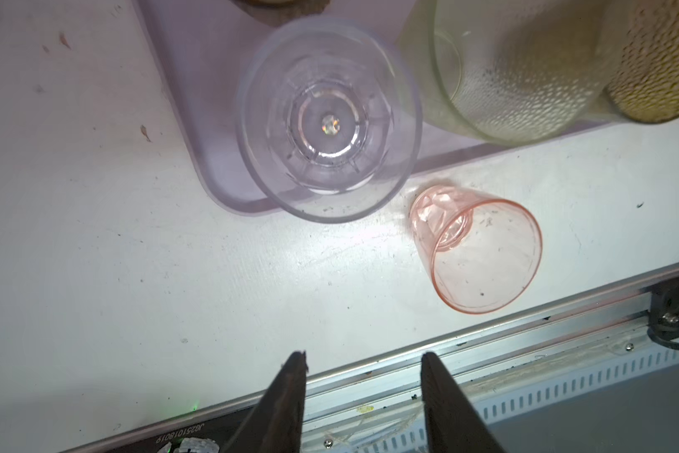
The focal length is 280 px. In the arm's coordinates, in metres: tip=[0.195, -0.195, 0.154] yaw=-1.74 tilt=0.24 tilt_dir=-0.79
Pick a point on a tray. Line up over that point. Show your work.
Tray: at (202, 94)
Where the gripper would land: (334, 225)
Offset right in the image ≈ -0.088 m
Offset up in the image ≈ 0.095 m
Image right, in the arm's axes = (cos(yaw), sin(yaw)) = (cos(-1.74), sin(-1.74)) = (-0.168, -0.986)
Image up, in the arm's axes = (-sin(yaw), cos(yaw)) = (0.986, -0.168)
Move = offset right * image right + offset up * image up = -0.088 * (-0.168, -0.986) + 0.095 * (0.986, -0.168) = (0.108, 0.071) m
New position = tip + move = (0.195, -0.195) + (0.108, 0.071) = (0.303, -0.124) m
Distance to move = sqrt(0.108^2 + 0.071^2) = 0.129 m
Already lined up (within 0.02 m)? 0.129 >= 0.02, so no
